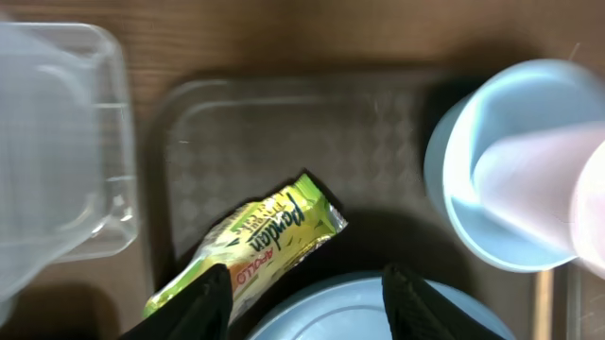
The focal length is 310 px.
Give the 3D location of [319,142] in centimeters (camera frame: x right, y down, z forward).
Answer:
(1.0, -1.9, 21.0)

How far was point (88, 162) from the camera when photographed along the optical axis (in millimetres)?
193

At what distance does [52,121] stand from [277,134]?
0.460 ft

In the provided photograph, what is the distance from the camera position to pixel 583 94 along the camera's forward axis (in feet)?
0.580

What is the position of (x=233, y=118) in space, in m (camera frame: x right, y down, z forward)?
(-0.047, -0.034, 0.202)

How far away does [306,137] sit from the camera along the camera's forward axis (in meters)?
0.208

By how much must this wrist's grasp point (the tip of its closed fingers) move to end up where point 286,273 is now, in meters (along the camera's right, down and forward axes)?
(-0.011, 0.038, 0.118)

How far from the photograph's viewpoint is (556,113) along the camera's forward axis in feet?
0.631

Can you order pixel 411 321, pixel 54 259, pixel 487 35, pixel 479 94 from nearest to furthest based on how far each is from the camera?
pixel 411 321, pixel 479 94, pixel 54 259, pixel 487 35

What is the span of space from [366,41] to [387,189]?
0.340 ft

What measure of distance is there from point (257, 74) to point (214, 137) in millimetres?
51

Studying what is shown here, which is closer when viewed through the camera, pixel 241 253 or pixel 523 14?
pixel 241 253

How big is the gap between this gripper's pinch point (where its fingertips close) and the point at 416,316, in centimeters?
3.7

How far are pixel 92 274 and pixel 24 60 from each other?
0.457 feet

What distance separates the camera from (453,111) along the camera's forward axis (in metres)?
0.198

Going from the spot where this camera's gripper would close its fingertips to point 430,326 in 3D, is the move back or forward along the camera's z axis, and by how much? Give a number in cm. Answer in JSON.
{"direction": "back", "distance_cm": 3.3}

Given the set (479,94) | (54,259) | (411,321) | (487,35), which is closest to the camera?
(411,321)

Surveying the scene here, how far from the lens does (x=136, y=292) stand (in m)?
0.204

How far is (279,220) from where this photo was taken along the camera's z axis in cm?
19.7

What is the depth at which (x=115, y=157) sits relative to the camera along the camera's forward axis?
19.5 centimetres

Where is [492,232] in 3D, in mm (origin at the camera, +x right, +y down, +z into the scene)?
(119, 40, 194)

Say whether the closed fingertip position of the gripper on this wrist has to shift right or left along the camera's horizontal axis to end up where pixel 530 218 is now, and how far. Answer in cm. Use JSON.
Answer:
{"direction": "right", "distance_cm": 12.1}

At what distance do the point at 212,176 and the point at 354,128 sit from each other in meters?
0.101

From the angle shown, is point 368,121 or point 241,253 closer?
point 241,253

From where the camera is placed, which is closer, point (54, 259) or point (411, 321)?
point (411, 321)

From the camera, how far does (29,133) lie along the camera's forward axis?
0.189 meters

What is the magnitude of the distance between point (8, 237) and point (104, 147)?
0.082 m
